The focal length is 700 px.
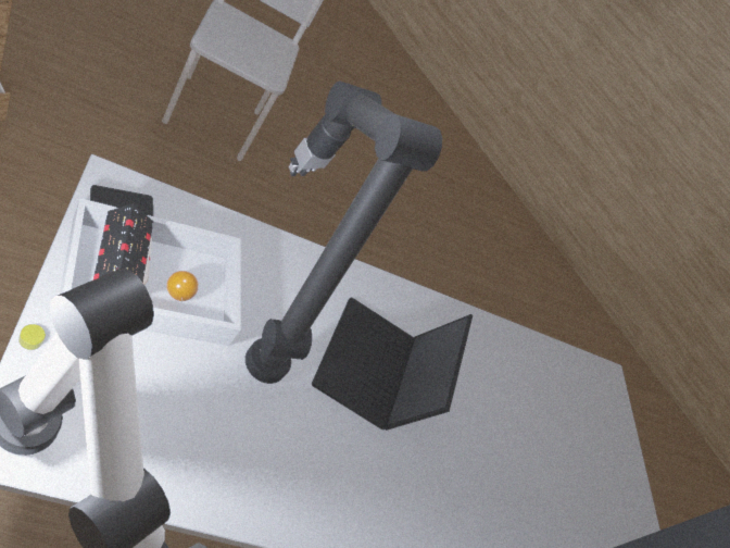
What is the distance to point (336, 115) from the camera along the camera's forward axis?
139.0cm

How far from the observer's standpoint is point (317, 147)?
1498mm

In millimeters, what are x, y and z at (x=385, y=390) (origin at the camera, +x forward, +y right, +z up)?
(1740, 49, -289)

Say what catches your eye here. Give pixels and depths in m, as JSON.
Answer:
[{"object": "laptop", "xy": [391, 368], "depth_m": 1.792}, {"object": "cylinder", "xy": [32, 337], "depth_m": 1.338}, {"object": "phone", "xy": [122, 198], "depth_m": 1.662}, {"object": "box", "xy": [124, 241], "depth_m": 1.442}]

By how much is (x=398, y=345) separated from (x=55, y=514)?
45.74 inches

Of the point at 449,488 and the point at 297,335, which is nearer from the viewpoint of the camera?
the point at 297,335

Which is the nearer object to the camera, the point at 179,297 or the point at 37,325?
the point at 37,325

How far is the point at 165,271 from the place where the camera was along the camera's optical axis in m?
1.615

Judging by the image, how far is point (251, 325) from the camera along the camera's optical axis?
1.658 m

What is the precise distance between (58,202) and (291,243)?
1280mm

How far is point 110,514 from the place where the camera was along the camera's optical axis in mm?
893

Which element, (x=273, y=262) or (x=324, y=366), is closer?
(x=324, y=366)

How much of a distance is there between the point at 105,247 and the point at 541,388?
4.199 ft

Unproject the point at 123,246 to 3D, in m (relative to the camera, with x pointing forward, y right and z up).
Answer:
(1.437, -0.505, 0.058)

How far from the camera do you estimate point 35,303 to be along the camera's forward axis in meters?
1.409

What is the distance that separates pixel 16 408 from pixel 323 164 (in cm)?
80.8

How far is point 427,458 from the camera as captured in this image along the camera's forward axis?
5.596 ft

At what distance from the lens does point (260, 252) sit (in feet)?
5.910
